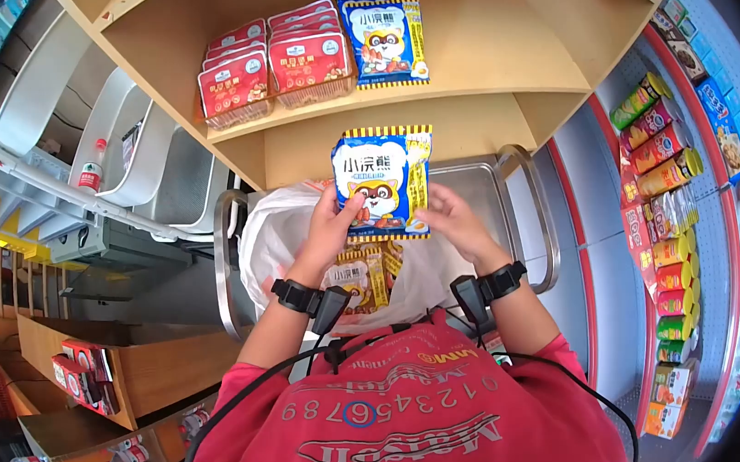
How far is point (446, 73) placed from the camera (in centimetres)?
44.0

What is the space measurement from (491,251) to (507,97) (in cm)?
67.3

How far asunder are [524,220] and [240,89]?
1277mm

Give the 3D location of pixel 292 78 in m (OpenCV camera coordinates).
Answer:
(-0.125, -0.249, 0.401)

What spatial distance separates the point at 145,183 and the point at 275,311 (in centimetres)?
34.2

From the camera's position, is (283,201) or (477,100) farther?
(477,100)

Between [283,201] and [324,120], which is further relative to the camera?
[324,120]

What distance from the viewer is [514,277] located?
33.1cm

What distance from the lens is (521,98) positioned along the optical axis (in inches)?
29.66

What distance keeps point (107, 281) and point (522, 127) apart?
6.520 ft

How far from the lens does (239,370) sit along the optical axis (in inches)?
11.39

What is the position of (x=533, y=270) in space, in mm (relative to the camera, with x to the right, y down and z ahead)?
(785, 203, 1186)

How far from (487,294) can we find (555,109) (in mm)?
750

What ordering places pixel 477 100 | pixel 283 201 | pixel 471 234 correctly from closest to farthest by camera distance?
pixel 471 234
pixel 283 201
pixel 477 100

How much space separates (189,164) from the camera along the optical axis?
30.50 inches

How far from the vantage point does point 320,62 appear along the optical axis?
0.406 metres

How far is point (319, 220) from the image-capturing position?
360mm

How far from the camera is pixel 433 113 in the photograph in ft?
2.544

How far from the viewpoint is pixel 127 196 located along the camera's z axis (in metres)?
0.373

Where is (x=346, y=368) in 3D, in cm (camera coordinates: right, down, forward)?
(-2.4, 15.3, 28.7)

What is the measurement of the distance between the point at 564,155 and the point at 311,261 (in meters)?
0.988

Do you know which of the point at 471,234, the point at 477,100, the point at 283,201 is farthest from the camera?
the point at 477,100
